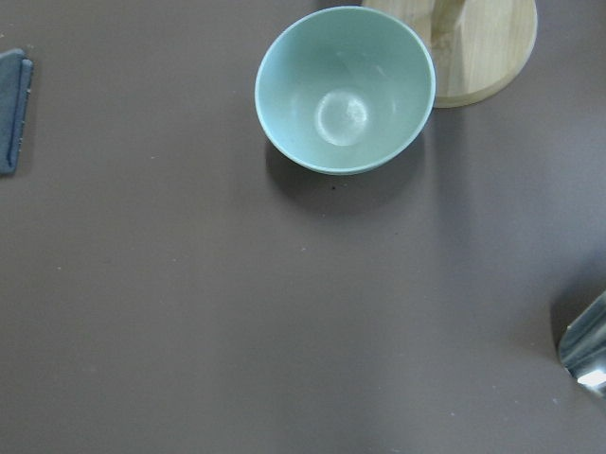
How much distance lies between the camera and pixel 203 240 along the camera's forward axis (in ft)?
1.250

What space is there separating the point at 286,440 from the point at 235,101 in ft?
0.958

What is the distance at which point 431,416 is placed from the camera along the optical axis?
1.091ft

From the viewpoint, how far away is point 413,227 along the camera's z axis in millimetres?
358

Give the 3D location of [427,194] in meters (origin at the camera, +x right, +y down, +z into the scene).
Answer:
(0.102, -0.026, 0.361)

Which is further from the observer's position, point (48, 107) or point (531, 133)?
point (48, 107)

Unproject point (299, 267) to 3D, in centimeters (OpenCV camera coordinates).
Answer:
(-0.4, 3.5, 36.6)

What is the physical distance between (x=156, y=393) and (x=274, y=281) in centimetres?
13.5

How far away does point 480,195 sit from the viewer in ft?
1.166

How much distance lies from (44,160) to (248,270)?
22.8 cm

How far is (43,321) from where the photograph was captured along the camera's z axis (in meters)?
0.388

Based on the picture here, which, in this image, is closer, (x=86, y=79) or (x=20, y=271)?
(x=20, y=271)

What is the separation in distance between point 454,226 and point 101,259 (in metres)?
0.305

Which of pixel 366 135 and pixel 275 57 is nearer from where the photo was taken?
pixel 275 57

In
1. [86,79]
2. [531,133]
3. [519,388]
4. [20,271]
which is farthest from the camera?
[86,79]

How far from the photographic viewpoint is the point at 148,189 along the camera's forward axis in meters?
0.396

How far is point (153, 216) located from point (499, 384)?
0.315 m

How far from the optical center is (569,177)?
34.8cm

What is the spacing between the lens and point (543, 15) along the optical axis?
37.5 centimetres

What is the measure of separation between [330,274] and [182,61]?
0.245 meters

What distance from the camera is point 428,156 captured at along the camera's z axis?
367 mm

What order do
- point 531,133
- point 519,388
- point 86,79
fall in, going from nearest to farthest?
point 519,388
point 531,133
point 86,79

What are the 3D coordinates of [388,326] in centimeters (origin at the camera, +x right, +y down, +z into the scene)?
(6.7, 8.1, 34.8)
